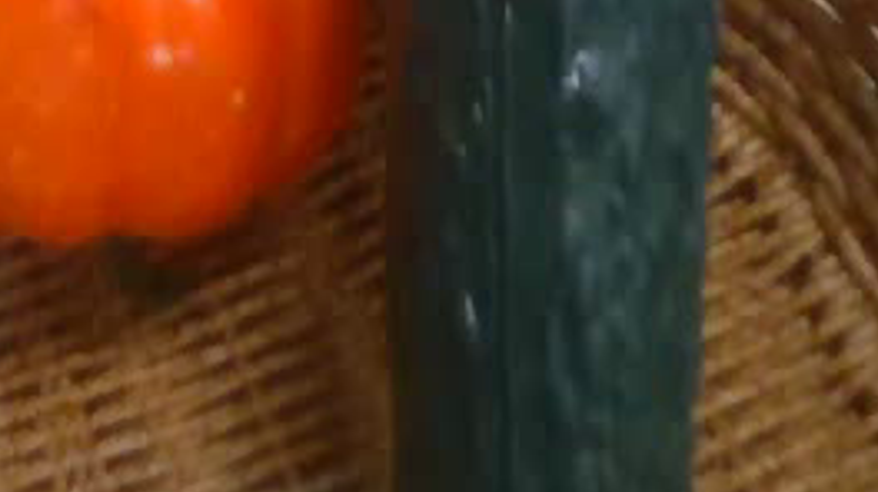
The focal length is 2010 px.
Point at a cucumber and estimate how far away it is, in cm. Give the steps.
Position in the image: (557, 264)
Opposite edges: (390, 321), (699, 330)
Span in pixels = sqrt((699 - 390)**2 + (330 - 321)**2) = 309 px
Real span ~ 3.5 cm
Depth = focal length * real span / span in pixels = 2010 * 3.5 / 309 = 22.8 cm
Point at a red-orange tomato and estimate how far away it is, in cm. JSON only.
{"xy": [64, 11], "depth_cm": 25.0}
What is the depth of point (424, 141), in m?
0.23
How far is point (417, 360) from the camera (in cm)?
23.4
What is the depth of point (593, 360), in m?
0.22
